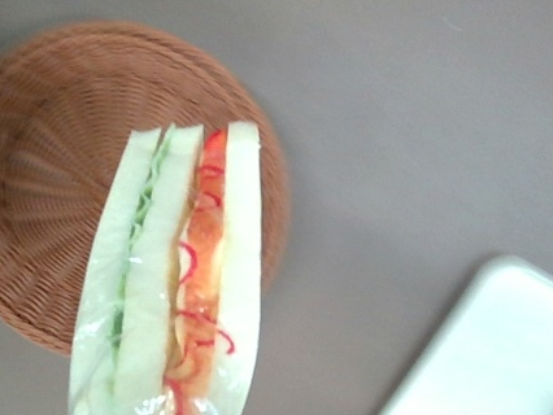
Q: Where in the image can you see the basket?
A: (43, 180)
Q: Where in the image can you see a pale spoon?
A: not in frame
